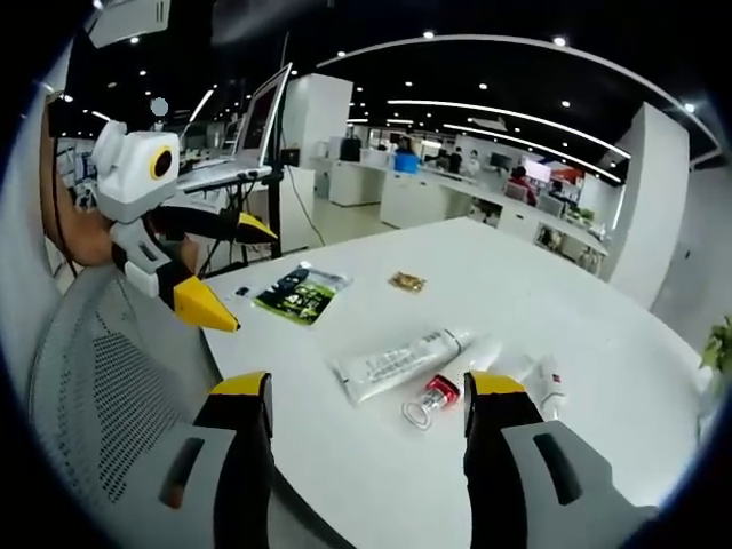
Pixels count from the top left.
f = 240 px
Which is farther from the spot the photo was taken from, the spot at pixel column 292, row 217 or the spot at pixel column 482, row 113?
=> The spot at pixel column 482, row 113 is farther.
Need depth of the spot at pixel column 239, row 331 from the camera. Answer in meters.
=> I'd say 0.30 meters.
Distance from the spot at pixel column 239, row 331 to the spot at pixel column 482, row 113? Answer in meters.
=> It comes to 6.20 meters.
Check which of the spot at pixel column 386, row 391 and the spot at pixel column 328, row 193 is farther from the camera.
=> The spot at pixel column 328, row 193 is further.
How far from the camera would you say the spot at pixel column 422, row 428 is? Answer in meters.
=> Roughly 0.21 meters from the viewpoint.
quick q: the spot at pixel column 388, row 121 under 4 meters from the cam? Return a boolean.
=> false
